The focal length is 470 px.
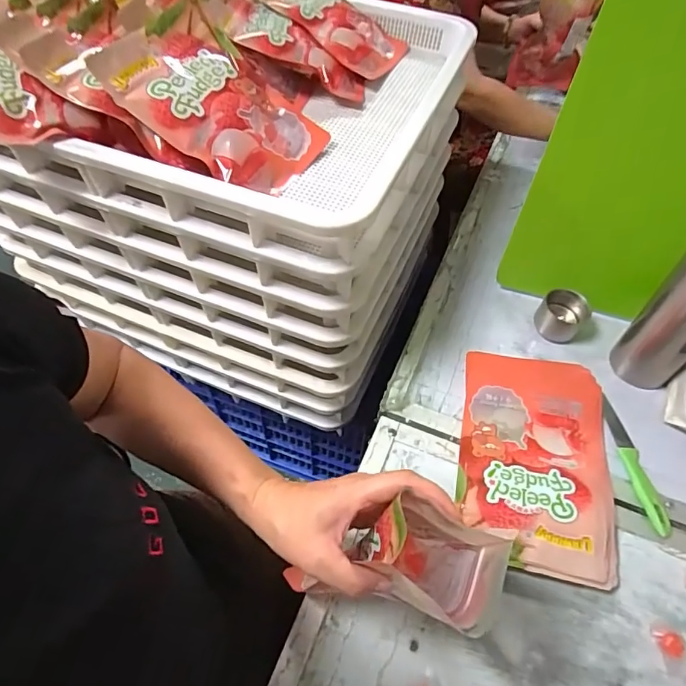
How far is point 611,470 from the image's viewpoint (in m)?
0.56

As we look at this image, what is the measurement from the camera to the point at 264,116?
1.734ft

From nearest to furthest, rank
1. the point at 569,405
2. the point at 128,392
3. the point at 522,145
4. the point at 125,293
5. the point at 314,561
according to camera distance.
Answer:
the point at 314,561, the point at 128,392, the point at 569,405, the point at 125,293, the point at 522,145

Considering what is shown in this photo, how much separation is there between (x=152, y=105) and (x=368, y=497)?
17.10 inches

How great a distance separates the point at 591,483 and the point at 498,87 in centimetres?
65.6

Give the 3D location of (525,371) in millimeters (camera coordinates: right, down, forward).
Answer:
(244, 38, 630)

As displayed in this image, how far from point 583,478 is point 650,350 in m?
0.20

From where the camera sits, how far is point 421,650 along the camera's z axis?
45.2cm

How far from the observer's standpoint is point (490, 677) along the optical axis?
43.8 cm

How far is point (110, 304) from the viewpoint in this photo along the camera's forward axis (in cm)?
74.6

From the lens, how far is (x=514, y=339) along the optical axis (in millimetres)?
674

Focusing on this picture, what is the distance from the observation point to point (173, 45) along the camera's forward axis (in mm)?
502

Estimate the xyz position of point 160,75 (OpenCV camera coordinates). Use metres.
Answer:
(-0.191, -0.280, 0.494)

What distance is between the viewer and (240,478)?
37.7cm

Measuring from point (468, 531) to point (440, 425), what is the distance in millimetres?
265

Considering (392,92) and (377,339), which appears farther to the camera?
(377,339)

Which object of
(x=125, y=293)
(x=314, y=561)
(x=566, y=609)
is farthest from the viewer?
(x=125, y=293)

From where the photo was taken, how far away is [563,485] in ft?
1.71

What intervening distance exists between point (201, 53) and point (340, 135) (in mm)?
177

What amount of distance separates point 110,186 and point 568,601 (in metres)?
0.66

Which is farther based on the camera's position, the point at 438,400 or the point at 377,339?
the point at 377,339

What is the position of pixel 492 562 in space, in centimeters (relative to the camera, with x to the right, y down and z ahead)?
(10.6, 15.6, 33.5)

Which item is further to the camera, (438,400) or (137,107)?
(438,400)
